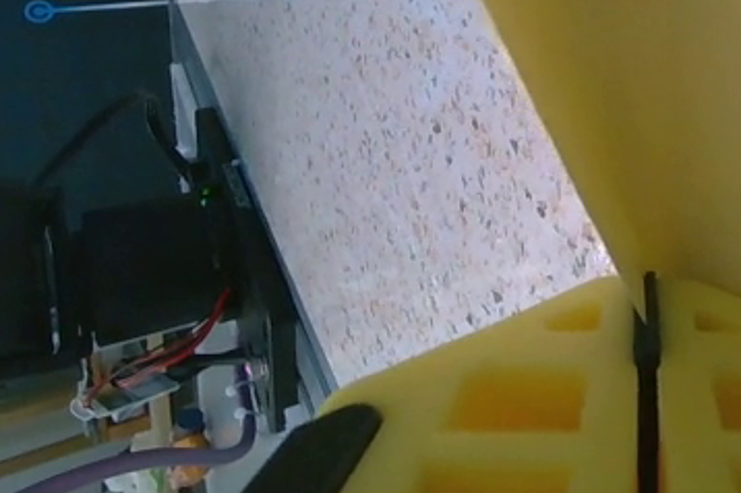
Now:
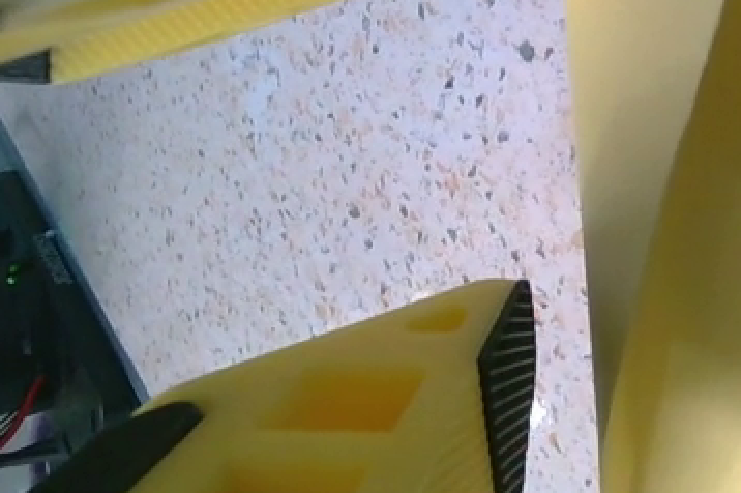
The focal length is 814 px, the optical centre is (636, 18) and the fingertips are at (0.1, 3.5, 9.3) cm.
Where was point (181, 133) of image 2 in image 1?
[313, 62]
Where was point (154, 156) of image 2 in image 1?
[296, 85]
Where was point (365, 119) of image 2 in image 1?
[441, 30]
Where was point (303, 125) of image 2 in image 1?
[395, 43]
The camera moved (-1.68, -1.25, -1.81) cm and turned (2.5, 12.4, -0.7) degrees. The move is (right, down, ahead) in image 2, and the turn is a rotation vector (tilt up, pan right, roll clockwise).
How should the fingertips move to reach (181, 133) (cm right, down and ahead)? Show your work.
In image 1: (313, 62)
Lens distortion: small
With the camera's turn undone = (313, 62) rotated by (-2.5, -12.4, 0.7) degrees = (84, 100)
Shift in x = 84 - 181 = -97 px
Pixels from centre = 84 - 636 = -552 px
Depth = (focal length * move right - pixels from centre * move ahead) / shift = (814 * (-1.68) - (-552) * (-1.81)) / (-97) = (-1367.52 - 999.12) / (-97) = -2366.64 / (-97) = 24.4 cm
Right of the camera ~ -13.8 cm
Down from the camera ~ 3.5 cm
Offset = (right, down, depth) - fingertips = (-13.8, 3.5, 24.4) - (0.1, 3.5, 9.3) = (-13.9, 0.0, 15.1) cm
Between the fingers? no
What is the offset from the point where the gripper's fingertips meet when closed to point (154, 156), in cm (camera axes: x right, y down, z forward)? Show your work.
In image 1: (296, 85)
Lens distortion: small
With the camera's turn undone = (296, 85) rotated by (-2.5, -12.4, 0.7) degrees = (61, 126)
Shift in x = 61 - 154 = -93 px
Pixels from centre = 61 - 636 = -575 px
Depth = (focal length * move right - pixels from centre * move ahead) / shift = (814 * (-1.68) - (-575) * (-1.81)) / (-93) = (-1367.52 - 1040.75) / (-93) = -2408.27 / (-93) = 25.9 cm
Right of the camera ~ -15.5 cm
Down from the camera ~ 4.4 cm
Offset = (right, down, depth) - fingertips = (-15.5, 4.4, 25.9) - (0.1, 3.5, 9.3) = (-15.6, 0.9, 16.6) cm
Between the fingers? no
